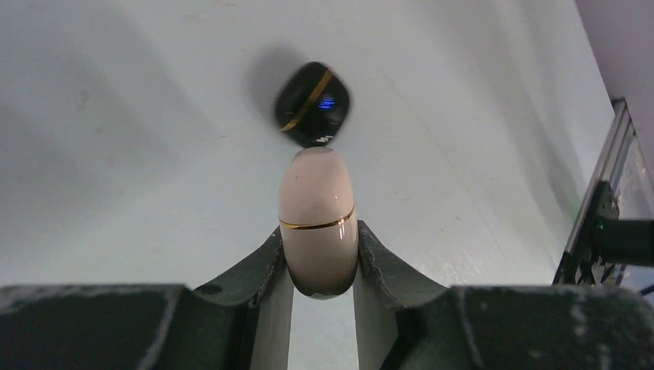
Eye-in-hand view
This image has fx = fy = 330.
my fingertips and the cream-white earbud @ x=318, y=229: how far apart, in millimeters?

59

